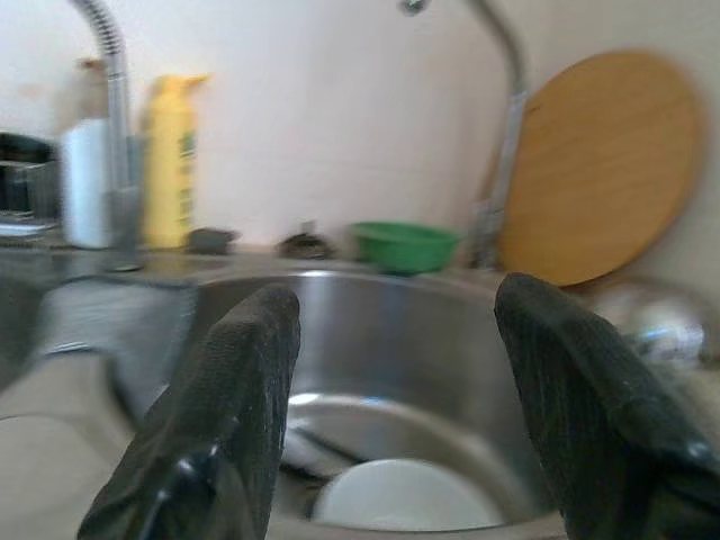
Q1. What's the range from the camera to the white plate seen at (405, 497)? No need to be exact.
A1. ~41 centimetres

Q2. What's the range from the camera to the yellow bottle seen at (172, 158)? No need to be exact.
A2. ~51 centimetres

Q3. What's the range from the camera to pixel (677, 62)? No need to be exact.
A3. ~48 centimetres

Q4. What's the range from the camera to pixel (95, 388)? No need to be exact.
A4. ~25 centimetres

Q5. What's the range from the camera to pixel (99, 28)? No need to be exact.
A5. ~40 centimetres

Q6. What's the range from the camera to pixel (662, 245)? No need to be exact.
A6. ~48 centimetres

Q7. i need the depth for pixel (250, 114)
No need to be exact.
A7. ~56 centimetres

